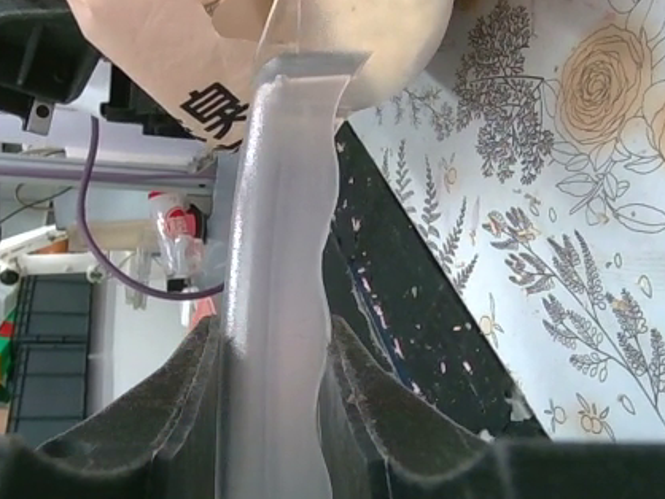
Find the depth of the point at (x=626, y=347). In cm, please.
around 20.0 centimeters
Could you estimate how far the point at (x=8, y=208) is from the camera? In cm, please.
around 94.6 centimeters
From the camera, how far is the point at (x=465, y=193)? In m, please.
around 0.287 meters
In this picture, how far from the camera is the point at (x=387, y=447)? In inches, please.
around 2.9 inches
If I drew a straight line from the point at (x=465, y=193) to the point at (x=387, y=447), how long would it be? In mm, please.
around 225 millimeters
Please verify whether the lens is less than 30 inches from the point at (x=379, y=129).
yes
